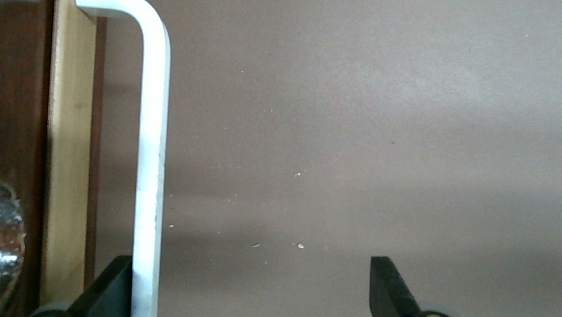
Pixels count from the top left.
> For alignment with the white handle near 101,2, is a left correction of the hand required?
Yes
